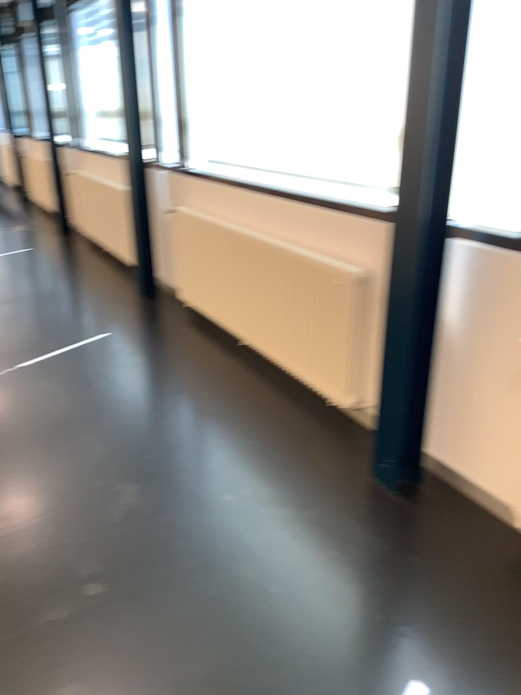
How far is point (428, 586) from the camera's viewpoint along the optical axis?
6.67ft

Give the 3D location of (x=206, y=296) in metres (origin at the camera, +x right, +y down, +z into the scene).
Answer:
(-0.36, -0.30, 3.91)

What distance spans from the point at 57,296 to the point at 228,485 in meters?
3.05

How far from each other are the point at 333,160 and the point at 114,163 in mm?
3123

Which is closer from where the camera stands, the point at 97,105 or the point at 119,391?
the point at 119,391

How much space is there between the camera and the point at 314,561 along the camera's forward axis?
2.14 m

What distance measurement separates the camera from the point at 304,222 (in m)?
3.01

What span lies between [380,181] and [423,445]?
3.86 ft

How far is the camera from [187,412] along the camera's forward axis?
3.21m

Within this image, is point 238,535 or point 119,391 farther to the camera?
point 119,391

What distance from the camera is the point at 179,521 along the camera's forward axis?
2355mm

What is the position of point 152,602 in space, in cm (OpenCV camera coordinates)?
(-37, 89, 196)

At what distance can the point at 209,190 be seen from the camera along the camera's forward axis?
3.84 meters

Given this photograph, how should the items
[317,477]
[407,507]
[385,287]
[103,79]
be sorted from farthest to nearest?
[103,79]
[317,477]
[407,507]
[385,287]

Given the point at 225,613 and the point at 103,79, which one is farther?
the point at 103,79

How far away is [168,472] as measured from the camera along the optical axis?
2680 mm

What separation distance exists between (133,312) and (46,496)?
2353 millimetres

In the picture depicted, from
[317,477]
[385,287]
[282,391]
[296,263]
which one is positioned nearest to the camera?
[385,287]

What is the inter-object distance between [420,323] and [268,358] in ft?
3.74

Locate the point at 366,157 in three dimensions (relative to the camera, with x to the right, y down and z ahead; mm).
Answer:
(387, -659, 2082)

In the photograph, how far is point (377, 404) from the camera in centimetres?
243

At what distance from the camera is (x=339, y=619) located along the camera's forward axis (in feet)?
6.23

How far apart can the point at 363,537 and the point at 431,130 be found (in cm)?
155
